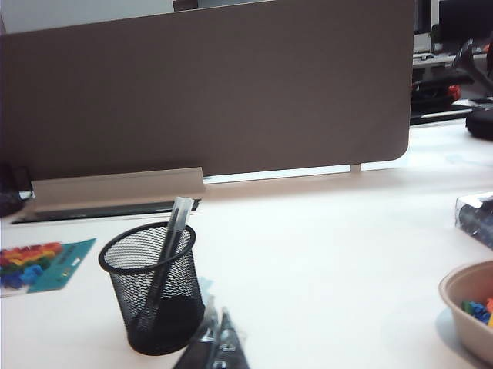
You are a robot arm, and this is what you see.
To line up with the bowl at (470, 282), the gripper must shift right.
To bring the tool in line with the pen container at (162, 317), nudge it left.
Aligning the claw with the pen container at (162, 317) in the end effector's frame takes 77mm left and 197mm down.
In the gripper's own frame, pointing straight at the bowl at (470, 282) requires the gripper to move down.
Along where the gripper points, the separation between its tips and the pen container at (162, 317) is 151mm.
